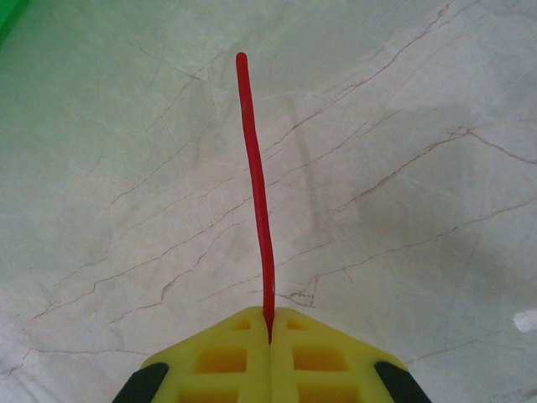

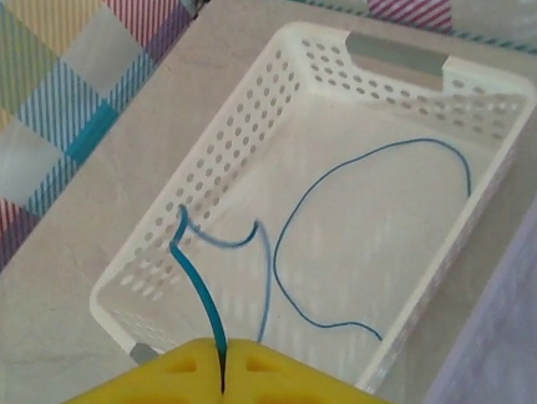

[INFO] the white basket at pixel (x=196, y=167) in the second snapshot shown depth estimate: 0.407m
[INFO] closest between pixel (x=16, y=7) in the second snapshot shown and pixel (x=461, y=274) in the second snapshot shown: pixel (x=461, y=274) in the second snapshot shown
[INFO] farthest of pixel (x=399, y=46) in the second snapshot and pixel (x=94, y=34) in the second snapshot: pixel (x=94, y=34) in the second snapshot
